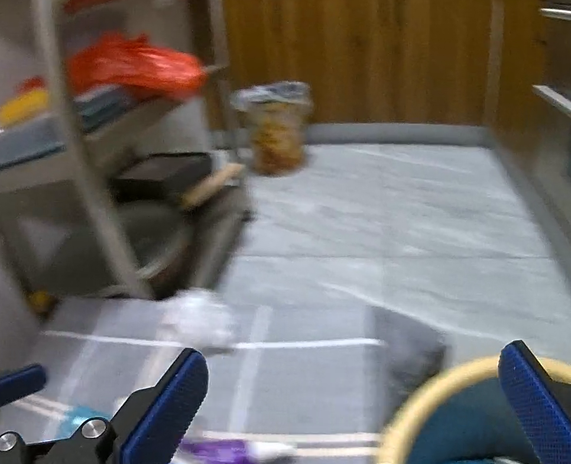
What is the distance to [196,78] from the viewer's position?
0.636 m

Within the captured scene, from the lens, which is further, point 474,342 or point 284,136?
point 284,136

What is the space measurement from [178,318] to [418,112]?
1.276m

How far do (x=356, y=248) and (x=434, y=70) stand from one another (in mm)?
833

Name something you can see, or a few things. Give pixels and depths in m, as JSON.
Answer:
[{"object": "lined bin", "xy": [278, 130], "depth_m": 1.221}, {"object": "purple tube", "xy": [230, 455], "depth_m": 0.278}, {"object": "grey cloth", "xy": [408, 354], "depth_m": 0.435}, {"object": "metal shelf rack", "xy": [77, 124], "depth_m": 0.390}]

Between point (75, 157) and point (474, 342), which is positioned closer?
point (75, 157)

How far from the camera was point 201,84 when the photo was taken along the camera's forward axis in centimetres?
66.2

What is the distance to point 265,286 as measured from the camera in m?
0.849

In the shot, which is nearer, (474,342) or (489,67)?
(474,342)

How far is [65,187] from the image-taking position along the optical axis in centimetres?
81.8

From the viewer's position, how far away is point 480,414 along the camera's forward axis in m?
0.326

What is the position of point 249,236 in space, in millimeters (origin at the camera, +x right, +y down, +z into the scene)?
(-103, 13, 1032)

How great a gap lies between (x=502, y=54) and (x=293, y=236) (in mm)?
994

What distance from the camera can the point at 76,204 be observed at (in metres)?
0.860

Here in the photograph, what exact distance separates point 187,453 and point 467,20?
1480 millimetres

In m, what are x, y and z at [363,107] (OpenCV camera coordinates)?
(0.301, -0.504, 1.388)

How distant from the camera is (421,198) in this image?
107.5cm

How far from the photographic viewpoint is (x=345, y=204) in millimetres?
1105
